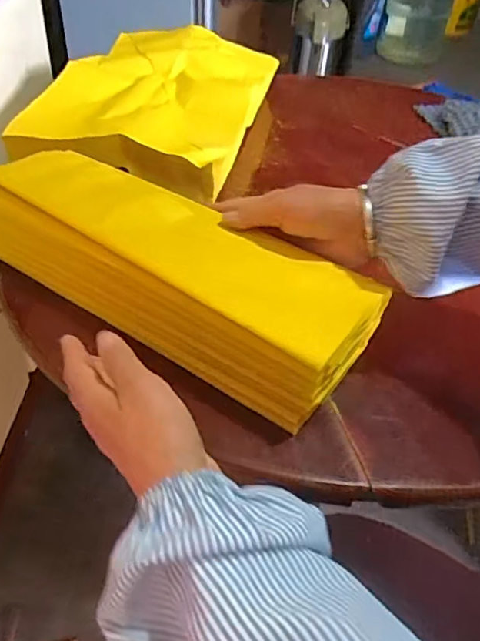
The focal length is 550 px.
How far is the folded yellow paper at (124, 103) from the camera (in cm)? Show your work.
Opposite edges: (14, 116), (232, 164)
Physical span: about 29.3 cm
Span in pixels = sqrt((232 - 14)^2 + (164 - 116)^2) = 223 px
Depth = focal length * physical span / span in pixels = 550 * 29.3 / 223 = 72.3 cm
